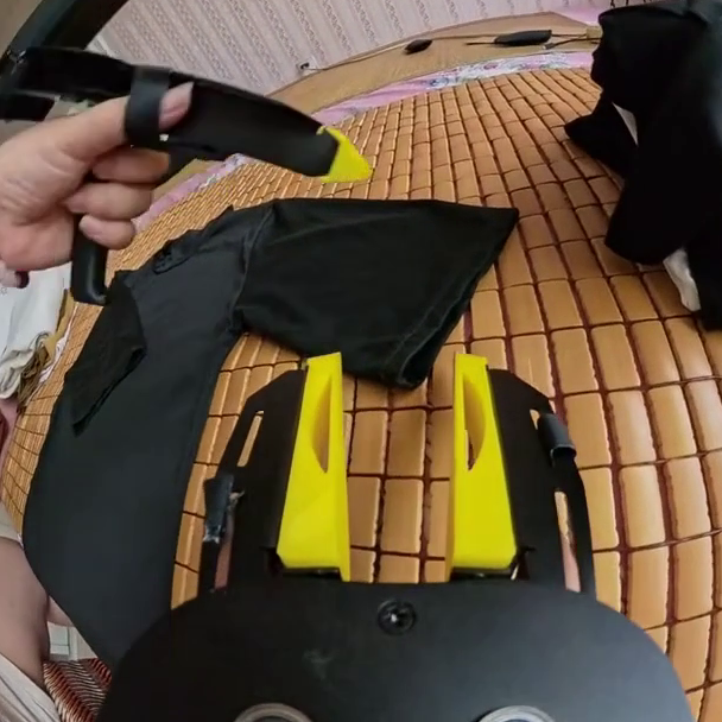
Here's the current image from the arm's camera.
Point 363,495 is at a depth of 22.7 cm.
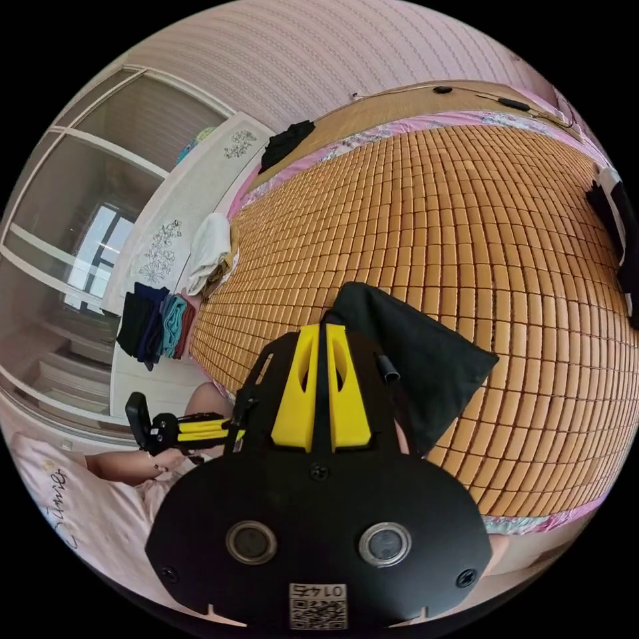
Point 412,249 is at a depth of 33.6 cm.
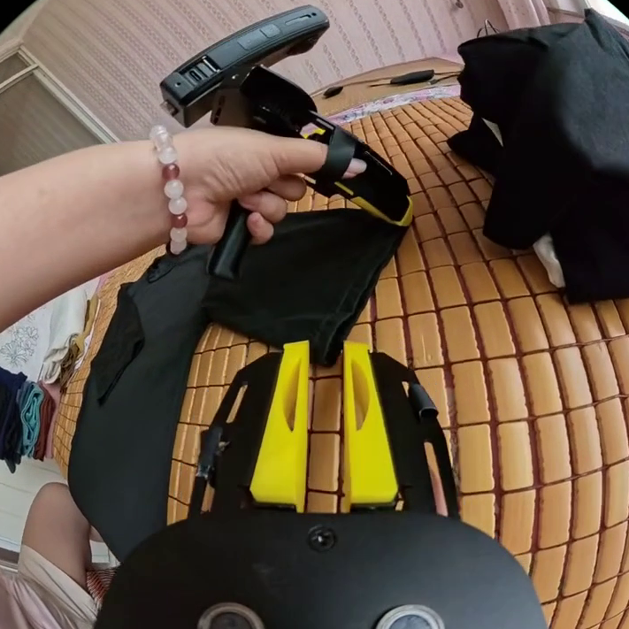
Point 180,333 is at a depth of 40.2 cm.
